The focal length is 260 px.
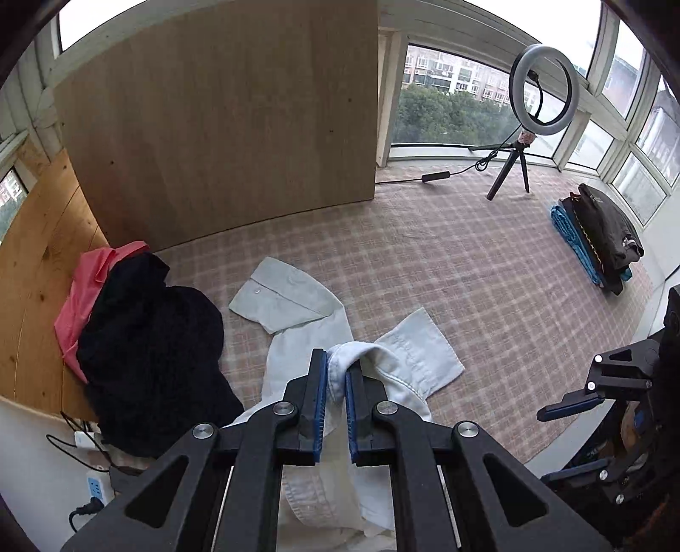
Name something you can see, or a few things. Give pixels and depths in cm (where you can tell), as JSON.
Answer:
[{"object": "power strip", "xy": [95, 488]}, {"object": "tripod", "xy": [540, 97]}, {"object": "white shirt", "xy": [297, 305], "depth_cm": 36.7}, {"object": "wooden board", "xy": [213, 118], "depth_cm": 30.3}]

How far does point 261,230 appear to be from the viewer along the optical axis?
0.452 m

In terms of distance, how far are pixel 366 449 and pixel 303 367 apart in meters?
0.261

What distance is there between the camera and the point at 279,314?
0.360 metres

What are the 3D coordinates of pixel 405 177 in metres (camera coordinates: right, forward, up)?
(0.158, 0.550, 0.255)

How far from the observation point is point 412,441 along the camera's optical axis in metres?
0.063

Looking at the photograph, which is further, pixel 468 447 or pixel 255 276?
pixel 255 276

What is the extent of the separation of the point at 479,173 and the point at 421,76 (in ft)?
1.016

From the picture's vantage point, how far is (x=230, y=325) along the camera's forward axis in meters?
0.356

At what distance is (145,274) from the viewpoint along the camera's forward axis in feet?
0.963

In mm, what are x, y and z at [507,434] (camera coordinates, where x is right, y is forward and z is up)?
(250, 279, -215)

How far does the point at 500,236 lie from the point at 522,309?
0.173 metres

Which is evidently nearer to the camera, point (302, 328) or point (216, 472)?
point (216, 472)

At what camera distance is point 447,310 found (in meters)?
0.382

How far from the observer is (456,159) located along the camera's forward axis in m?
0.617

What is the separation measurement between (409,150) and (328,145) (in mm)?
299

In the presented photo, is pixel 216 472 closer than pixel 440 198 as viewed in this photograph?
Yes

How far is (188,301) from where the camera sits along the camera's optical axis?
1.127 ft
